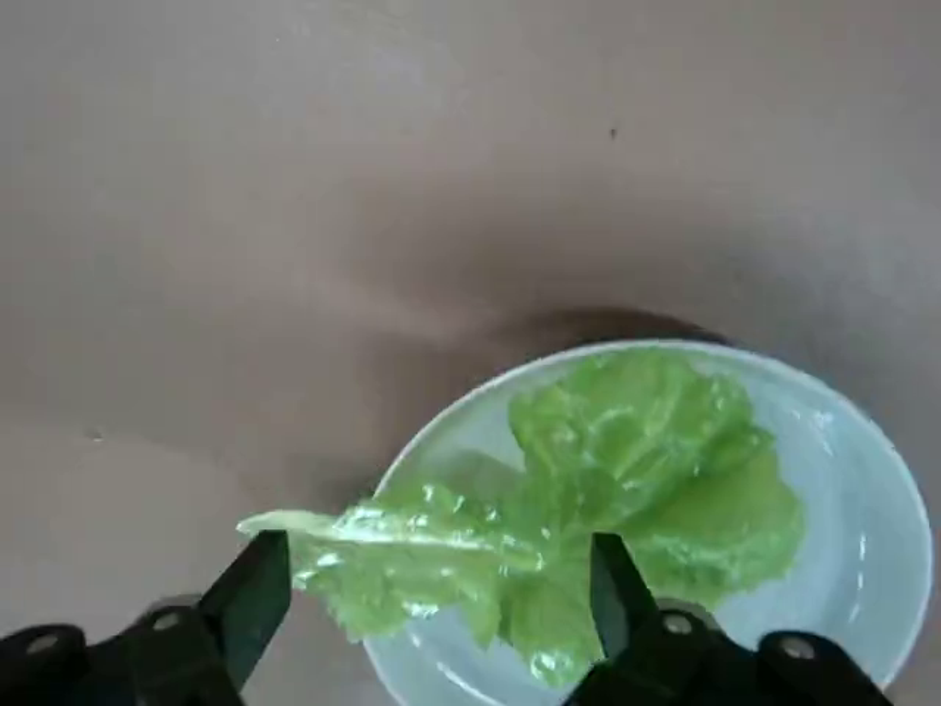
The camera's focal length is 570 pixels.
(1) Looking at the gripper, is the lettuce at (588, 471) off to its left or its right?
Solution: Right.
